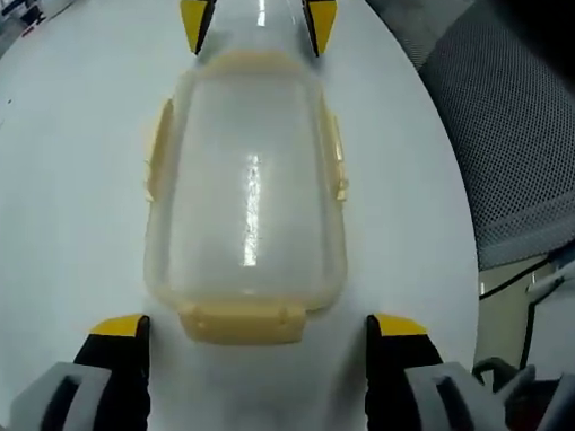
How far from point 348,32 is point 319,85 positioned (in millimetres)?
118

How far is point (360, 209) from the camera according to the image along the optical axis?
14.3 centimetres

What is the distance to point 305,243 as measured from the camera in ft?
0.437

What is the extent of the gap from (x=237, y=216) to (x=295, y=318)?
0.212 ft

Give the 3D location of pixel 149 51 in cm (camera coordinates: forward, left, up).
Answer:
(17.3, 13.9, 17.0)

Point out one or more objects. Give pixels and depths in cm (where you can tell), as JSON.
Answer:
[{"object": "end latch", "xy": [243, 324], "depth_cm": 11.0}, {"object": "container", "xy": [246, 199], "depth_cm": 13.7}, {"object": "white counter", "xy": [49, 193]}]

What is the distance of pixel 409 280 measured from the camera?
0.434 ft

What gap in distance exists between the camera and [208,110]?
0.153 meters

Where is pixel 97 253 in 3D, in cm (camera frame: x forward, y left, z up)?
(11.7, 12.0, -2.6)

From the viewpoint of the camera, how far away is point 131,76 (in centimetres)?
16.1

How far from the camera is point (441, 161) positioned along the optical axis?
0.531ft

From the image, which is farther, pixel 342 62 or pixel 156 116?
pixel 342 62

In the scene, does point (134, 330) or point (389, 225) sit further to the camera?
point (389, 225)

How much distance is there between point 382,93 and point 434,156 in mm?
70

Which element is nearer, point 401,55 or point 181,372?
point 181,372

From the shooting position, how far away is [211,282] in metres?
0.122

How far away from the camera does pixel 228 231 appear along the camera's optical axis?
13.1 cm

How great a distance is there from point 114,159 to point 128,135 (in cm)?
2.1
